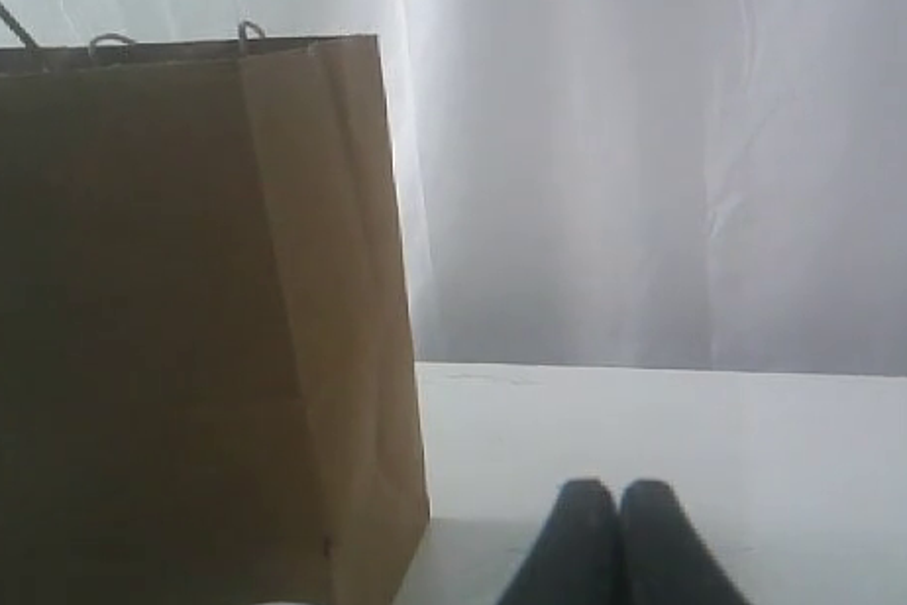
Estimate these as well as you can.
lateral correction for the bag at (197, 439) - Left.
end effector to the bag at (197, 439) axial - 0.243 metres.
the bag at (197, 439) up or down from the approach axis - Down.
